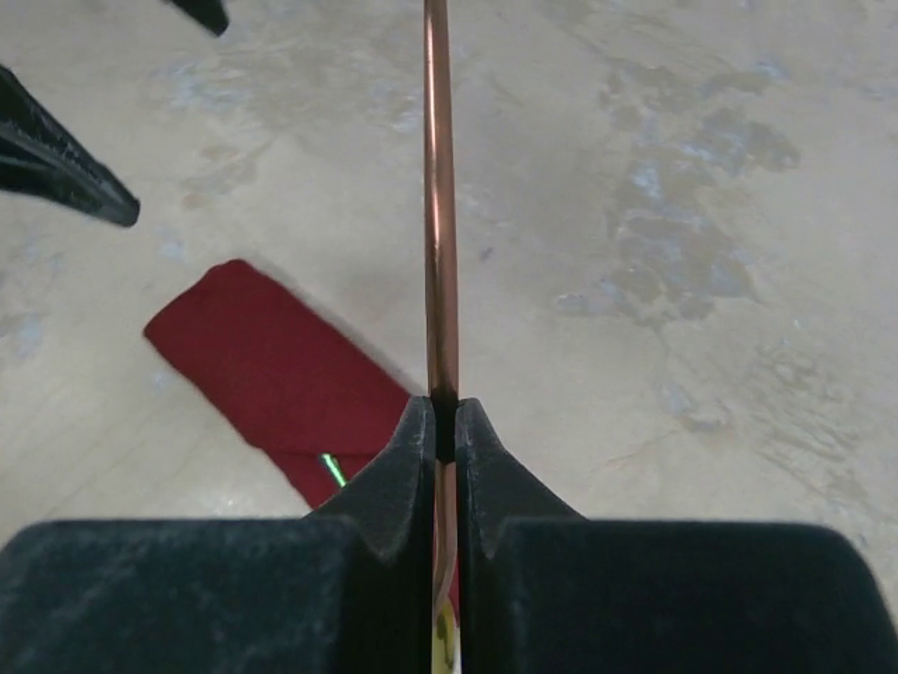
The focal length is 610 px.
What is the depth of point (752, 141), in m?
0.366
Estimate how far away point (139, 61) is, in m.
0.442
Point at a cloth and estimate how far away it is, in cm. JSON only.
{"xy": [299, 389], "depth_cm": 35.8}
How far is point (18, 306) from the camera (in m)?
0.429
